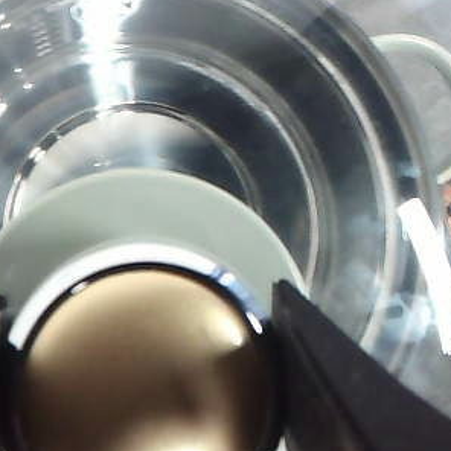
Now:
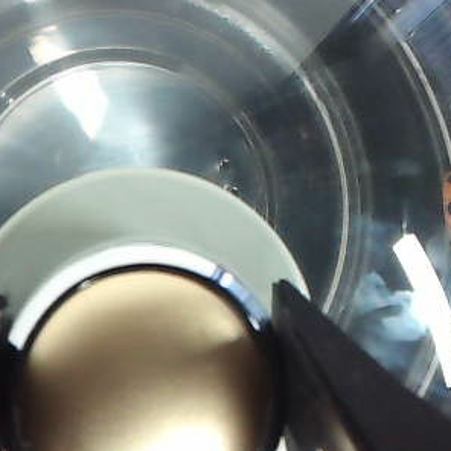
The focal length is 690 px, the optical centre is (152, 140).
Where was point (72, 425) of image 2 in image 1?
moved
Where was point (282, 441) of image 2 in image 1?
on the gripper
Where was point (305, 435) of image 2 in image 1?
on the gripper
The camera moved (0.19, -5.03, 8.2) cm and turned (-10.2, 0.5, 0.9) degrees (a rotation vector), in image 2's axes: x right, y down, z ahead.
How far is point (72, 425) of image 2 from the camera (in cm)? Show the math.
In image 1: it moved, so can't triangulate
Estimated depth ~ 9.4 cm
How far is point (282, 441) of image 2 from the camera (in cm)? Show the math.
In image 1: it moves with the camera, so can't triangulate
Estimated depth ~ 10.0 cm
